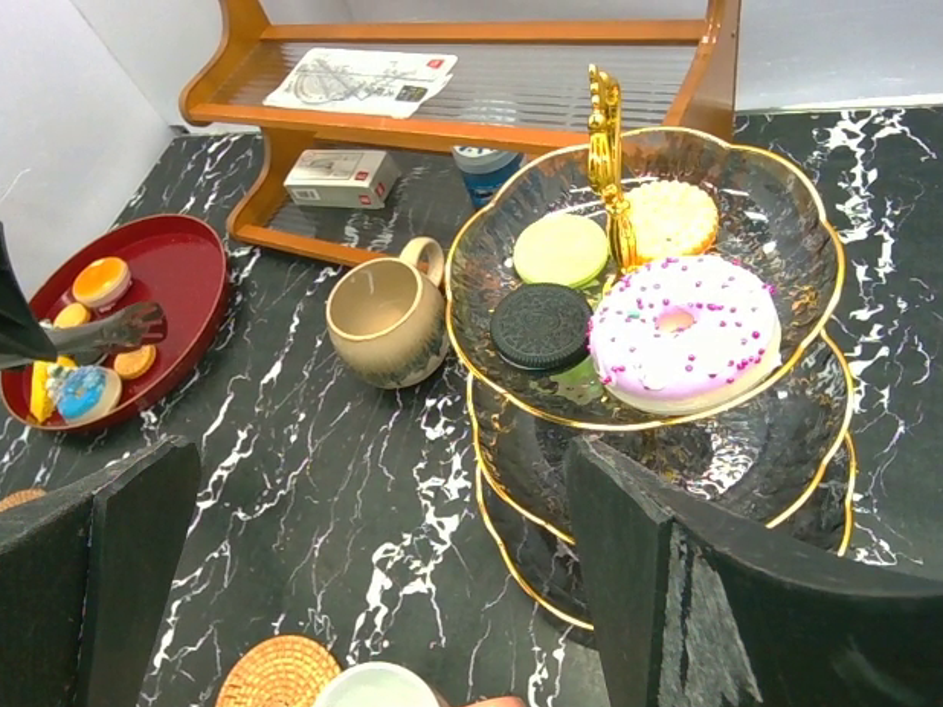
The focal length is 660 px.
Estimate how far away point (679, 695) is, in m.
0.089
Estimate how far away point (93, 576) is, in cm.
9.9
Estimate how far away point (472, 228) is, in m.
0.320
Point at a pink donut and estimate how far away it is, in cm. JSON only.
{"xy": [687, 319], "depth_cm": 24.1}
